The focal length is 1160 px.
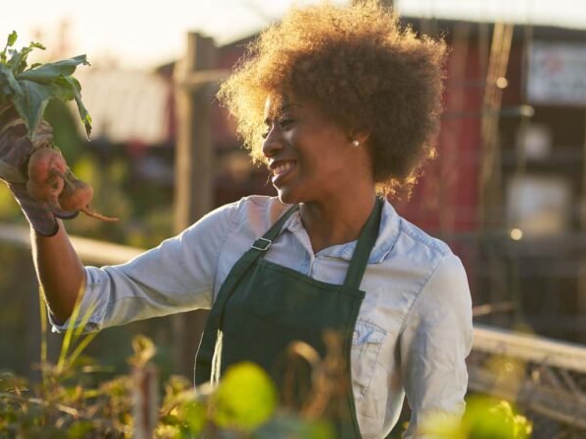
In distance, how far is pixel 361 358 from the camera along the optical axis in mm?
2337

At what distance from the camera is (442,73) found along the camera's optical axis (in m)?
2.69

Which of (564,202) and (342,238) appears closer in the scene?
(342,238)

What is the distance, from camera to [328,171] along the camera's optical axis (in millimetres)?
2446

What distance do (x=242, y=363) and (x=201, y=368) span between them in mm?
215

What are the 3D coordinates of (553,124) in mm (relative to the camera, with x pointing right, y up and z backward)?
(2939, 1070, -13092)

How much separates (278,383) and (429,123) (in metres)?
0.73

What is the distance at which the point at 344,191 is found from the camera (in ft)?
8.16

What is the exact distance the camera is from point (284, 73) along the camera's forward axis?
99.3 inches

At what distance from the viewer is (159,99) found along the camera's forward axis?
41.9ft

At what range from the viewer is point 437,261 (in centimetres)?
240

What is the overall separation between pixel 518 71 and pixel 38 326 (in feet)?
25.8

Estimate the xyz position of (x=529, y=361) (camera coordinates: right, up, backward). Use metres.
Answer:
(0.73, -0.44, -3.61)

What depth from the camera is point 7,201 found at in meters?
8.11

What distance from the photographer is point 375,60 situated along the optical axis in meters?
2.54

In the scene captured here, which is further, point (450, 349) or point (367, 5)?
point (367, 5)

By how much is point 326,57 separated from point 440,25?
7653 millimetres

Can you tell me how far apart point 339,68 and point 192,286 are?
0.57m

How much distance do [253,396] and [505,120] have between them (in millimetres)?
11793

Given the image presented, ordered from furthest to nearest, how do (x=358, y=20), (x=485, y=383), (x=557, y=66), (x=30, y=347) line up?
1. (x=557, y=66)
2. (x=30, y=347)
3. (x=485, y=383)
4. (x=358, y=20)

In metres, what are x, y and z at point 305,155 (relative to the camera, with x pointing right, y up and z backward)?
(0.03, 0.13, -2.40)

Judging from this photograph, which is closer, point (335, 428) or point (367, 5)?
point (335, 428)

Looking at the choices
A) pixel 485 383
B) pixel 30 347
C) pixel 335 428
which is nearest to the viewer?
pixel 335 428
